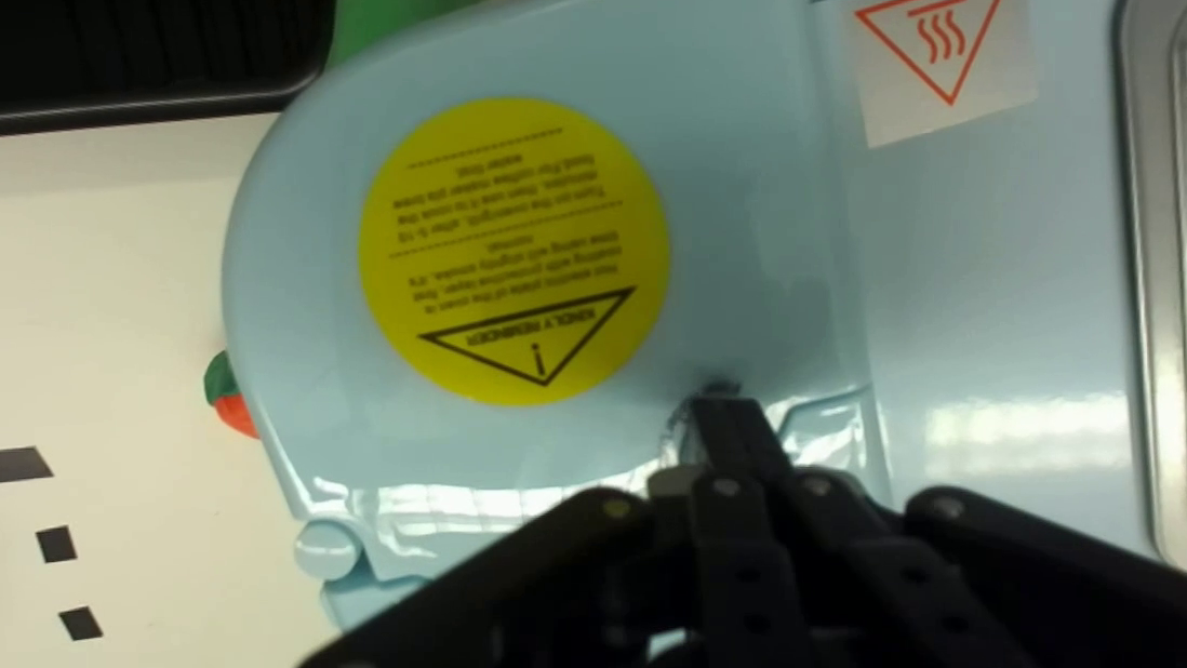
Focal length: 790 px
A scanner reads this picture one horizontal line at a time, beginning with the bottom line. Which of the round yellow sticker located at (517, 252) or the recessed panel located at (831, 429) does it reach first? Answer: the recessed panel
Scanning the image column by column from left to right, which do you reach first, the round yellow sticker located at (517, 252) or the recessed panel located at (831, 429)? Answer: the round yellow sticker
Suppose the round yellow sticker located at (517, 252) is to be moved into the recessed panel located at (831, 429)'s column of the photo. Is the needed shift toward the right? Answer: yes
